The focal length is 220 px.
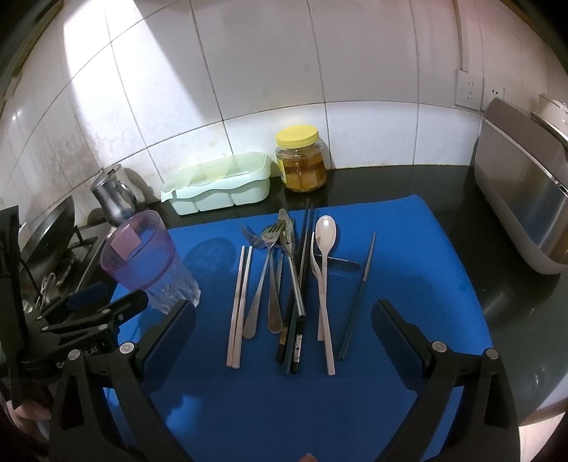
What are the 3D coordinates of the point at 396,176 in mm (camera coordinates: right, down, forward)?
(231, -127, 399)

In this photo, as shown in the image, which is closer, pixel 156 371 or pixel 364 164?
pixel 156 371

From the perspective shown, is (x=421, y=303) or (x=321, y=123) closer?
(x=421, y=303)

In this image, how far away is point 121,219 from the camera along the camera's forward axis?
1.343 ft

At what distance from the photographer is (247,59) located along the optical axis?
287 millimetres

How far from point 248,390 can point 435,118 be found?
571mm

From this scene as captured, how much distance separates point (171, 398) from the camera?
0.594ft

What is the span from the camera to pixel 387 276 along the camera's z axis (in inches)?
9.80

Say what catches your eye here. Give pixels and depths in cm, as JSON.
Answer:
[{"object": "metal fork", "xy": [265, 274], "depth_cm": 27.9}, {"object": "white spoon", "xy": [325, 263], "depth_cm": 26.5}, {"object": "yellow-lidded jar", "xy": [301, 160], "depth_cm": 35.2}, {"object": "single dark chopstick", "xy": [359, 291], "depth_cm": 24.2}, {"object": "mint-green tray", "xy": [218, 190], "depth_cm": 38.0}]

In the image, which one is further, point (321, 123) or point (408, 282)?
point (321, 123)

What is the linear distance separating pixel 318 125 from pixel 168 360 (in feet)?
1.400

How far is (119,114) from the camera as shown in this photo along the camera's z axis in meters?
0.330

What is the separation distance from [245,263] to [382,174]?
0.324m

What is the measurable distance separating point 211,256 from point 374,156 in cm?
38.1

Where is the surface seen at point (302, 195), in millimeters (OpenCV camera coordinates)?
(33, -80, 399)

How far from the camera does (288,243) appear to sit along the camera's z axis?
289 mm

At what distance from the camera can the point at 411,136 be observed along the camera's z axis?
374 mm

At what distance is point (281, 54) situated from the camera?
0.281 m
